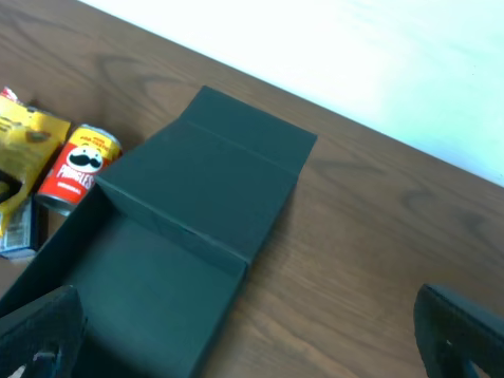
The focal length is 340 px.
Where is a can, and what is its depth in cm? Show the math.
Location: (92, 150)
Edges: (59, 154), (93, 184)
Size in pixels = √((93 − 59)² + (184 − 154)²) = 45 px
Physical size ≈ 5.5 cm
Distance = focal length × physical size ÷ size in pixels = 340 × 5.5 ÷ 45 = 41.6 cm
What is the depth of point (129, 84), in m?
0.55
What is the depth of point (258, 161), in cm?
49.4
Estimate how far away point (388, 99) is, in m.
0.50
